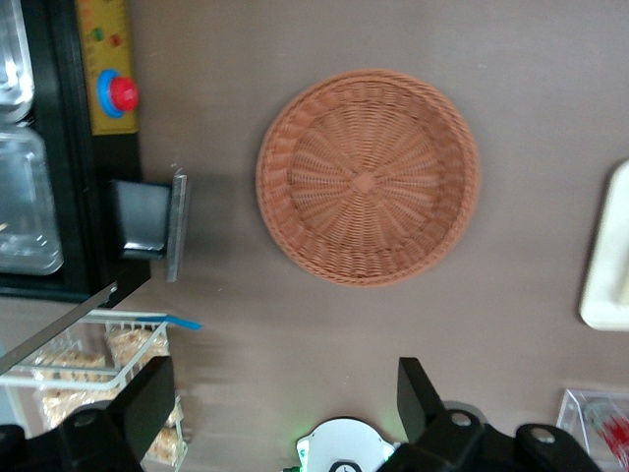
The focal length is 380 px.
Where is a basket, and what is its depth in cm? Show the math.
Location: (368, 174)
Opposite edges: (257, 177), (479, 177)
Apparent span = 479 - 257 = 222 px
True span ≈ 29.2 cm
Distance = focal length × true span / apparent span = 380 × 29.2 / 222 = 50.0 cm
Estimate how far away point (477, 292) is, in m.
0.61
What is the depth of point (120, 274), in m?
0.54
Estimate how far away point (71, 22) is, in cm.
40.4
